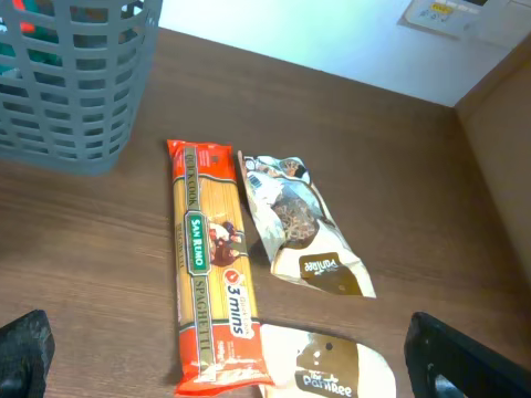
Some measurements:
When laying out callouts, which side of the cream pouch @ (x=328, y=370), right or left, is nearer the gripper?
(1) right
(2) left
(2)
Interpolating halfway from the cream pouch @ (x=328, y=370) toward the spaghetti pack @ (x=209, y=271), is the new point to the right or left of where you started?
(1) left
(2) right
(1)
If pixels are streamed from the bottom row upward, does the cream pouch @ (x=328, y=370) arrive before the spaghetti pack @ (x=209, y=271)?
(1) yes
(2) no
(1)
